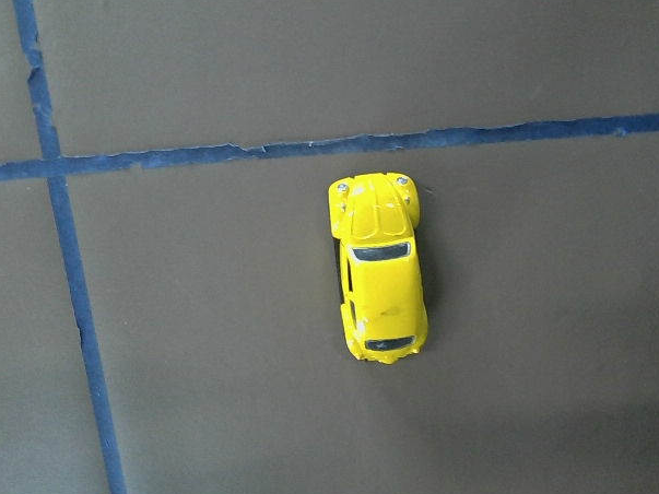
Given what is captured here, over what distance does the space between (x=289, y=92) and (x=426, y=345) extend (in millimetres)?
167

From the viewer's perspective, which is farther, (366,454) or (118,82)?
(366,454)

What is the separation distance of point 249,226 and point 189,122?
6.5 centimetres

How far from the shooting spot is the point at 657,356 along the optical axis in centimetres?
31.4

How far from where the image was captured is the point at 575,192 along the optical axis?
0.955 feet

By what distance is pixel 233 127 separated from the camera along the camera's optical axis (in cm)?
27.5

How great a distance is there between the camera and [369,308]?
257 mm

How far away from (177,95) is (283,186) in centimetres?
7.4

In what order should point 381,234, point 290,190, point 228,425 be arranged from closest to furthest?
point 381,234 → point 290,190 → point 228,425

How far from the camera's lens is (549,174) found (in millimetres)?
288

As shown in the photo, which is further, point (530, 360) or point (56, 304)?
point (530, 360)

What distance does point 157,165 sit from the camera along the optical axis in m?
0.277

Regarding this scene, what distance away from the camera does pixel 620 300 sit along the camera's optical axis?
305mm

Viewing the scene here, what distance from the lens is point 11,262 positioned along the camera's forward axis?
0.283 metres

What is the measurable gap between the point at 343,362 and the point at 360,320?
0.054 m

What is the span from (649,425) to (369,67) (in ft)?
0.925

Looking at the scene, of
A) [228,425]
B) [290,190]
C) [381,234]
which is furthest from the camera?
[228,425]

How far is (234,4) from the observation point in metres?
0.263

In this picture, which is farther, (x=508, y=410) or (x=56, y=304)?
(x=508, y=410)

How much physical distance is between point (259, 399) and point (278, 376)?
0.019 meters

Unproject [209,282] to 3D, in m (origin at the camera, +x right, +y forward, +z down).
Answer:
(-0.069, 0.292, 0.021)

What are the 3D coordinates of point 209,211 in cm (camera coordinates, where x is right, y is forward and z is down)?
(-6.7, 28.4, -2.0)

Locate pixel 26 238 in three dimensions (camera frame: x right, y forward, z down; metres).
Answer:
(-0.169, 0.281, -0.005)
